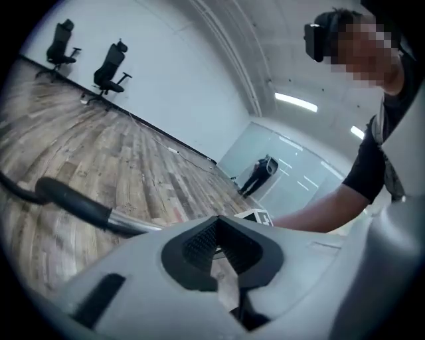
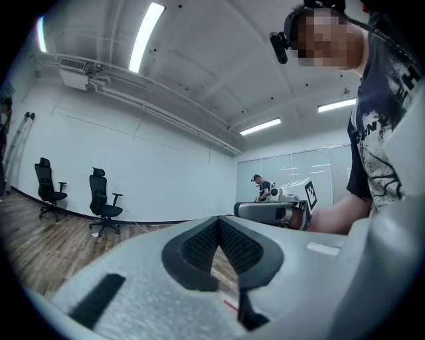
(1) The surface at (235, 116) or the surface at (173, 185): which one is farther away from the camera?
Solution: The surface at (235, 116).
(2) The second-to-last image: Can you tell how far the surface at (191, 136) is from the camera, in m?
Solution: 2.97 m.
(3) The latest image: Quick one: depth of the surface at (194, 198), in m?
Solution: 3.04 m.
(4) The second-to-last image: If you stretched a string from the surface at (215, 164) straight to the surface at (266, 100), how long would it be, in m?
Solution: 3.31 m.
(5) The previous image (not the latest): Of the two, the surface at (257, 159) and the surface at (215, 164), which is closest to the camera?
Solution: The surface at (257, 159).
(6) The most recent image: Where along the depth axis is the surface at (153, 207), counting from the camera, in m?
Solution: 2.22 m.
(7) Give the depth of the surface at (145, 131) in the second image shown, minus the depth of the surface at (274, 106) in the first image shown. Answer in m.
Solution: -0.95 m.
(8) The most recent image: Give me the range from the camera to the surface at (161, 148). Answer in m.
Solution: 2.57 m.
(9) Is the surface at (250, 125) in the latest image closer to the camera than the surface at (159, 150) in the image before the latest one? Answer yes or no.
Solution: No.
